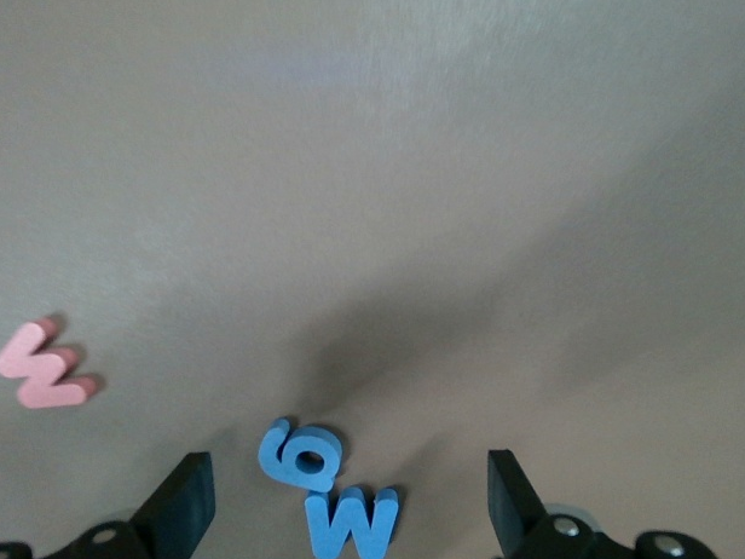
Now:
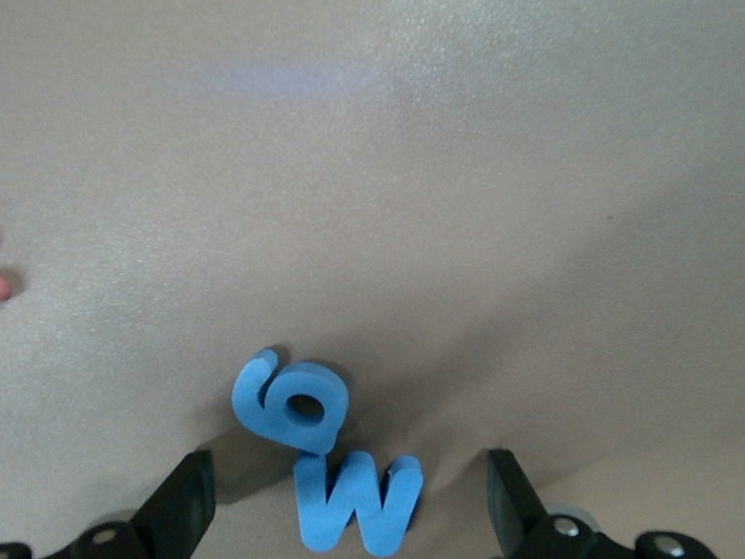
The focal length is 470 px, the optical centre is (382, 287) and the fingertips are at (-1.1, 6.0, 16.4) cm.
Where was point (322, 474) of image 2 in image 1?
[325, 507]
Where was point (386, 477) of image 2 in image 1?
[372, 505]
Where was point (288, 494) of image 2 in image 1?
[301, 520]
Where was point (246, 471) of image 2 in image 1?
[269, 505]
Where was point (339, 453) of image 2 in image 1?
[336, 490]
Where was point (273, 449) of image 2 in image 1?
[289, 490]
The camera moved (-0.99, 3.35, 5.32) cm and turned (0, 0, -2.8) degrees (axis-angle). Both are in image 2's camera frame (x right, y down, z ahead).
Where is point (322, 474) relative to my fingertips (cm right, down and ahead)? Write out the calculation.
Same point in image 1: (325, 507)
Lens distortion: small
Without the rotation = (325, 507) rotated by (0, 0, 2.8) degrees = (314, 504)
Parallax in y = 504 - 474 = 30 px
Pixels from centre = 504 - 287 = 217 px
Depth = (focal length * move down - pixels from centre * move ahead) / parallax = (470 * 3.35 - 217 * 5.32) / 30 = (1574.5 - 1154.44) / 30 = 420.06 / 30 = 14.0 cm
Right of the camera = (x - centre x) * depth / focal length = (322 - 382) * 14.0 / 470 = -1.8 cm
Down from the camera = (y - centre y) * depth / focal length = (474 - 287) * 14.0 / 470 = 5.6 cm
From the fingertips = (right, down, depth) - fingertips = (-1.8, 5.6, 14.0) - (-1.1, 6.0, 16.4) = (-0.7, -0.4, -2.4) cm
Between the fingers? yes
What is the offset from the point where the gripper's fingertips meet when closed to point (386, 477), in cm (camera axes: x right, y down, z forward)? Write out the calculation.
Same point in image 1: (372, 505)
Lens distortion: small
Without the rotation = (372, 505) rotated by (0, 0, 2.8) degrees = (361, 504)
Parallax in y = 504 - 477 = 27 px
Pixels from centre = 504 - 287 = 217 px
Depth = (focal length * move down - pixels from centre * move ahead) / parallax = (470 * 3.35 - 217 * 5.32) / 27 = (1574.5 - 1154.44) / 27 = 420.06 / 27 = 15.6 cm
Right of the camera = (x - centre x) * depth / focal length = (386 - 382) * 15.6 / 470 = 0.1 cm
Down from the camera = (y - centre y) * depth / focal length = (477 - 287) * 15.6 / 470 = 6.3 cm
From the fingertips = (right, down, depth) - fingertips = (0.1, 6.3, 15.6) - (-1.1, 6.0, 16.4) = (1.2, 0.3, -0.8) cm
Between the fingers? yes
